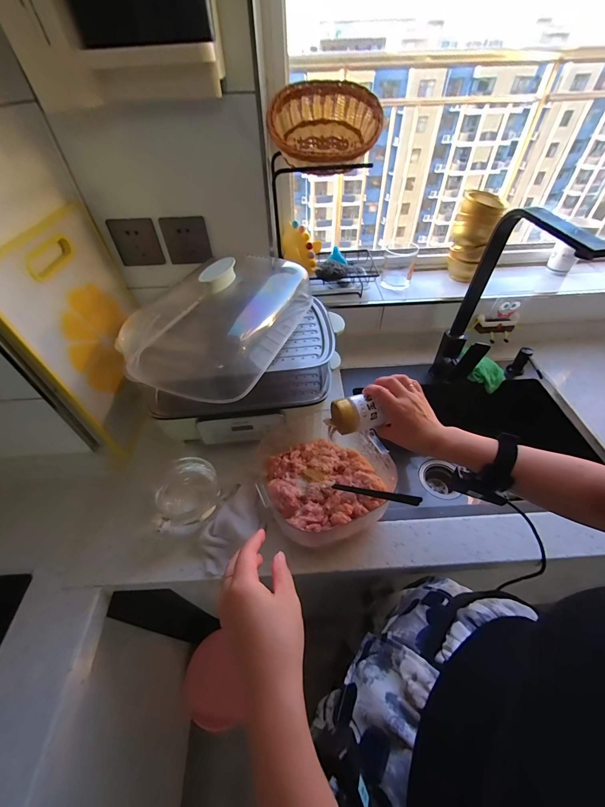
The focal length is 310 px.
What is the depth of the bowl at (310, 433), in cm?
53.8
